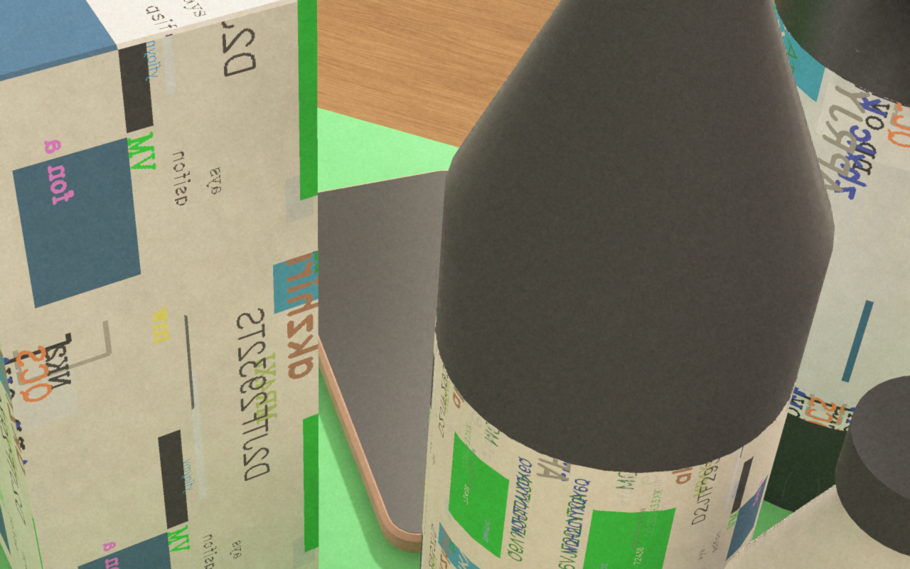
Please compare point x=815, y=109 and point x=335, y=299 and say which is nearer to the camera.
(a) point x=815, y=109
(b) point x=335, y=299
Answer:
(a) point x=815, y=109
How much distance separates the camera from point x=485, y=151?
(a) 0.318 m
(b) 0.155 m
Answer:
(a) 0.318 m
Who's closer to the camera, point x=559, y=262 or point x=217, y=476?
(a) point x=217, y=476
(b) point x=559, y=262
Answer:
(b) point x=559, y=262
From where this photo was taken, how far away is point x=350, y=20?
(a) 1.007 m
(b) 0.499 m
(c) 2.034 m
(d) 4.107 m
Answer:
(c) 2.034 m
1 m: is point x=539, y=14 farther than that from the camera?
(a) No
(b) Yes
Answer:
(b) Yes
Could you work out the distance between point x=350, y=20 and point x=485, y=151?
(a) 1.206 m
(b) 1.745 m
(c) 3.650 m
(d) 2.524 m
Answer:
(b) 1.745 m
